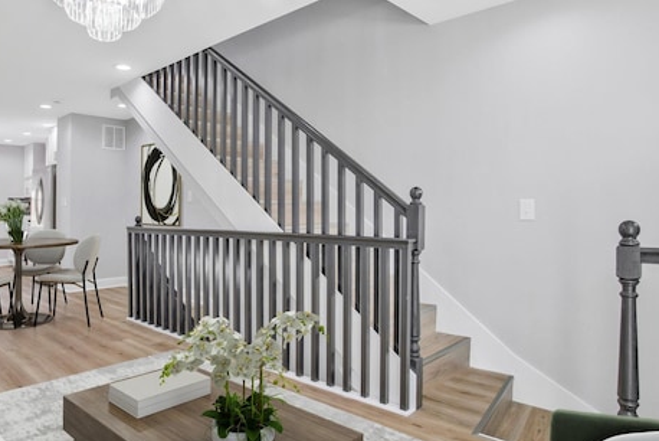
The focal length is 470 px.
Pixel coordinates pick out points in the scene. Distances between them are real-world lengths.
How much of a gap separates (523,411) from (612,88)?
2.02 meters

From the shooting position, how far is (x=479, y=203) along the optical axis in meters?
3.45

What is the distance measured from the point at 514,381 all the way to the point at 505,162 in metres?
1.46

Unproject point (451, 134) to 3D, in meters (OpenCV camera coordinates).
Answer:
(0.87, -0.63, 3.58)

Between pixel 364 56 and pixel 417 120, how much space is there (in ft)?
2.55

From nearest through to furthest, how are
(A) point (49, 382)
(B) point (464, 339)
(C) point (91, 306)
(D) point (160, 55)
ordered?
(A) point (49, 382) → (B) point (464, 339) → (D) point (160, 55) → (C) point (91, 306)

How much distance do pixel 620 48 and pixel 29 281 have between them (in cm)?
772

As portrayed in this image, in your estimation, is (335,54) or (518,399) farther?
(335,54)

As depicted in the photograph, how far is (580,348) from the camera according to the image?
10.0ft

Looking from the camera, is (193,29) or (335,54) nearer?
(193,29)

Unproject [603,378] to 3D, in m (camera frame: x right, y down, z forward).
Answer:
(1.62, 0.94, 2.98)

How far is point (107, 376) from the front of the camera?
2.96 metres

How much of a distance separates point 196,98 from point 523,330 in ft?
10.4

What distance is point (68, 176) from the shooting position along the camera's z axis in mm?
6331

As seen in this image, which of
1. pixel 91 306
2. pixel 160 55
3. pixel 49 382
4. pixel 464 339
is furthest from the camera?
pixel 91 306

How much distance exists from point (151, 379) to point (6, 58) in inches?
144

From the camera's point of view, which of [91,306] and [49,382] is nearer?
[49,382]

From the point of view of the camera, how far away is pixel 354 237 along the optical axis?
281 cm

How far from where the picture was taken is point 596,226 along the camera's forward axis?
9.92 feet

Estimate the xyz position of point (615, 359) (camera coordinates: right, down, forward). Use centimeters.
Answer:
(166, 82, 294)

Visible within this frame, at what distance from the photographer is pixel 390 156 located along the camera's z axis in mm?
3877

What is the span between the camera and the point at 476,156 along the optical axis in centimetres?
346

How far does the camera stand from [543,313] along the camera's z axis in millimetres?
3182
